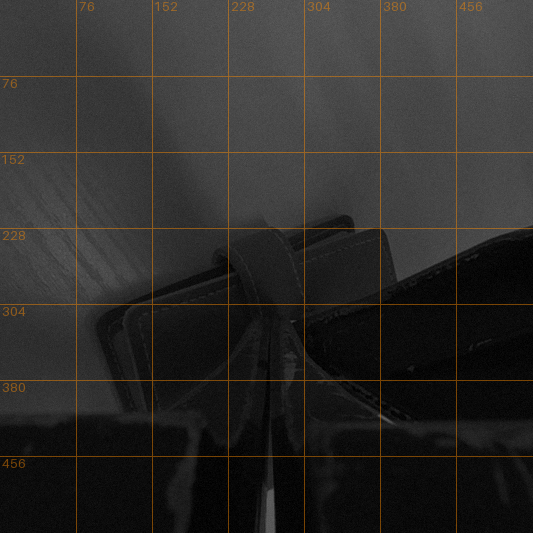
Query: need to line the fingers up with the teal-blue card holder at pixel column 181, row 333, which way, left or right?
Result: left
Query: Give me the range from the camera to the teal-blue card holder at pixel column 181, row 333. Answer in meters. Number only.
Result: 0.135
